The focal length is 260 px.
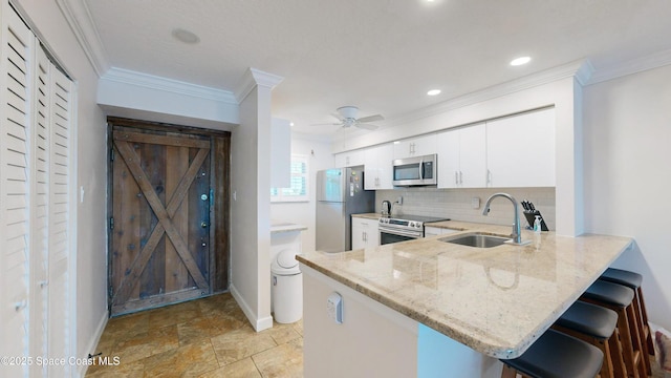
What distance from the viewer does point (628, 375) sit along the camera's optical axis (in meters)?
1.70

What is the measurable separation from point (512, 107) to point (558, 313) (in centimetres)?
245

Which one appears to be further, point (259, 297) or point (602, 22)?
point (259, 297)

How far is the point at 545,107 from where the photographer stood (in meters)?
2.50

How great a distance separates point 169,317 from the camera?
2.73m

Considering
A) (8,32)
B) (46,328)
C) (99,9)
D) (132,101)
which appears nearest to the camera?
(8,32)

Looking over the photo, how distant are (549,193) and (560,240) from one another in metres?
0.92

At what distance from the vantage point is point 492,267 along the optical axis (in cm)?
132

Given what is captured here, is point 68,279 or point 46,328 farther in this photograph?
point 68,279

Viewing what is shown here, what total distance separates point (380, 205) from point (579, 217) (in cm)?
283

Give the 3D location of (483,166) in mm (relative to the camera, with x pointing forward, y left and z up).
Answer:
(2977, -1705, 259)

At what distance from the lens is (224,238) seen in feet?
11.2

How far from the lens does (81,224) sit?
186 cm

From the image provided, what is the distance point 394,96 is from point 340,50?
119cm

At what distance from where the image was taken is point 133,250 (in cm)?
294

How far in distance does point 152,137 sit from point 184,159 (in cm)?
39

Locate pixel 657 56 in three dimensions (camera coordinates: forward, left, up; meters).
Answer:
(2.10, -2.61, 1.07)

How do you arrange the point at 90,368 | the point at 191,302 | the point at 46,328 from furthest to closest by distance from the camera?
the point at 191,302, the point at 90,368, the point at 46,328

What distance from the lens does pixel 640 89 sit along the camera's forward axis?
2227mm

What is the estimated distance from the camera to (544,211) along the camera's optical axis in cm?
285

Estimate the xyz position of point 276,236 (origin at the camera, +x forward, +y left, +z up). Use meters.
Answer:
(2.96, 0.68, -0.55)

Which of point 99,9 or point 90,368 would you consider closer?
point 99,9

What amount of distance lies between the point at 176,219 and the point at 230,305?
47.5 inches
